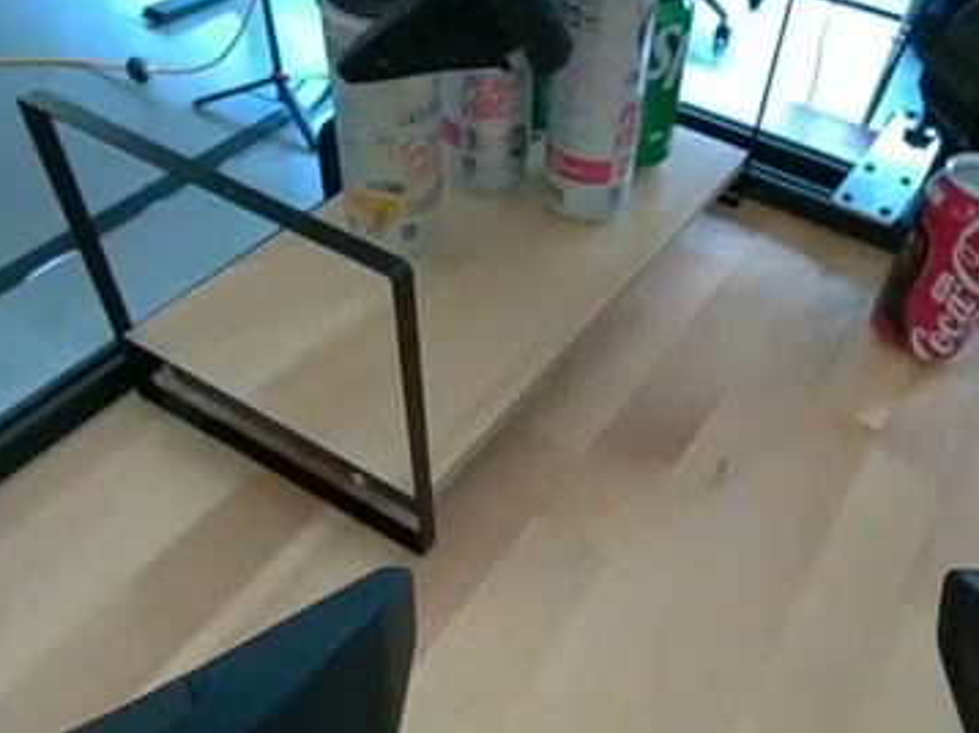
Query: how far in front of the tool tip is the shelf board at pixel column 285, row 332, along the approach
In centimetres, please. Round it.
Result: 38 cm
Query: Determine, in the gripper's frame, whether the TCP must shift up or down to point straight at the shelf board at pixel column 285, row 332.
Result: down
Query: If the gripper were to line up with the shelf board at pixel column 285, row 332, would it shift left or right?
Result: left
